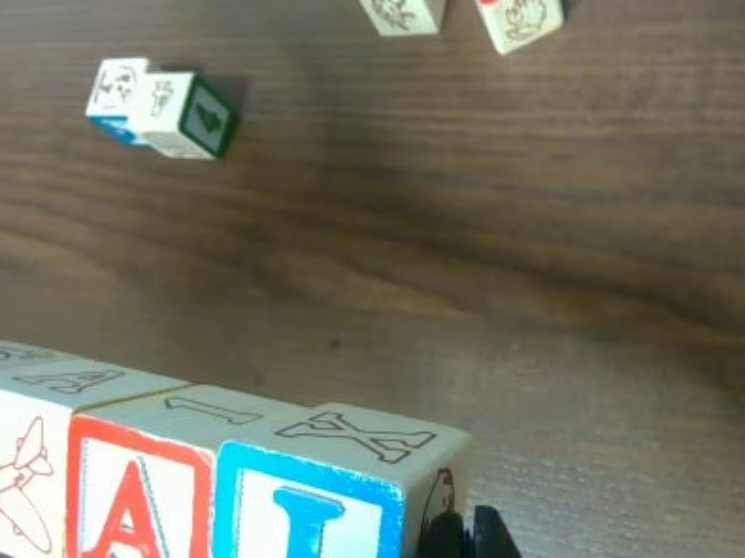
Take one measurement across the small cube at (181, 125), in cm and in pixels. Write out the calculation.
Actual span ≈ 3.8 cm
Edges: (180, 157), (185, 75)
Span in pixels = √((185 − 180)² + (157 − 75)²) = 82 px
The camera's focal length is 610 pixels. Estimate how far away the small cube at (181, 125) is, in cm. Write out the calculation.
Depth = focal length × actual span / span in pixels = 610 × 3.8 / 82 = 28.3 cm
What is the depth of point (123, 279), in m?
0.298
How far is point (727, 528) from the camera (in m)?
0.196
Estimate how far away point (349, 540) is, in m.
0.082
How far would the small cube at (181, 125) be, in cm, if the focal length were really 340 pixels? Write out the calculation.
Depth = focal length × actual span / span in pixels = 340 × 3.8 / 82 = 15.8 cm
